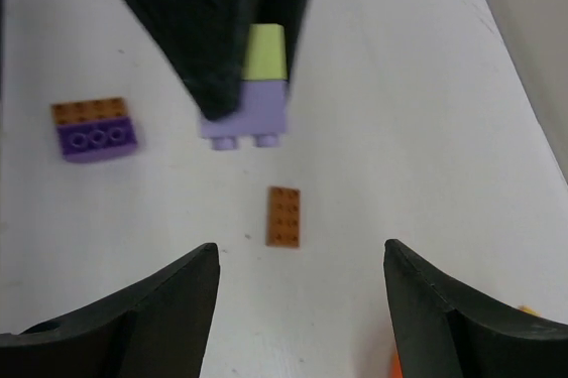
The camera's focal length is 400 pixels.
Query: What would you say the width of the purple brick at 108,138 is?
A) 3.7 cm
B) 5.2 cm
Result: A
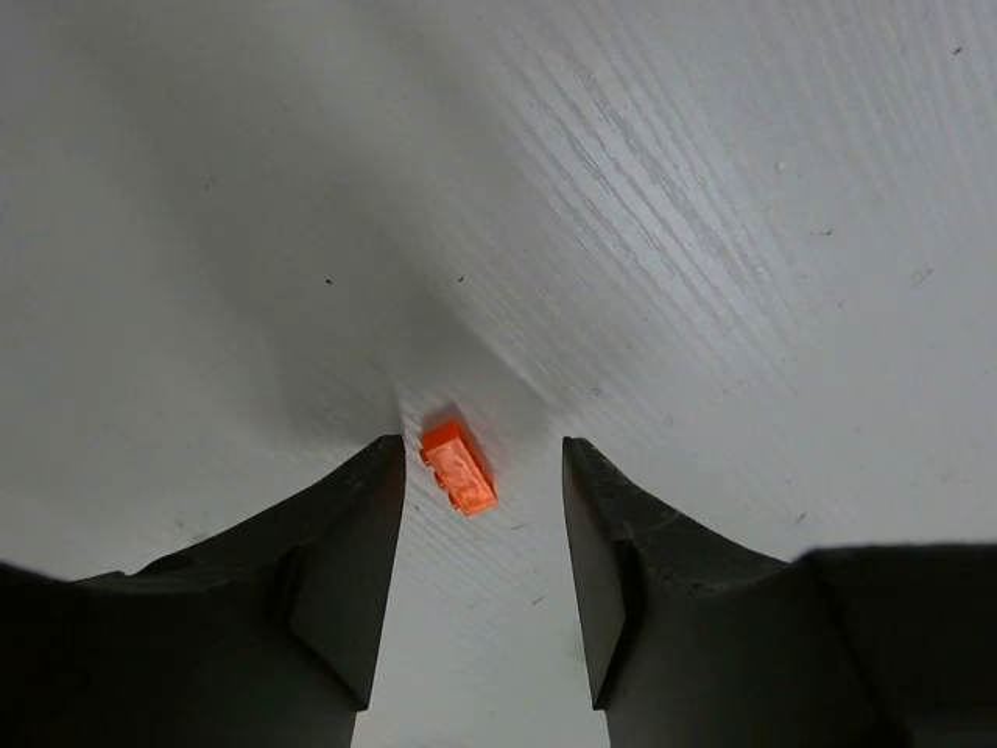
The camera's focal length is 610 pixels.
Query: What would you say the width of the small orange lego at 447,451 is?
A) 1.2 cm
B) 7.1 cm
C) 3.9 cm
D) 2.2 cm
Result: A
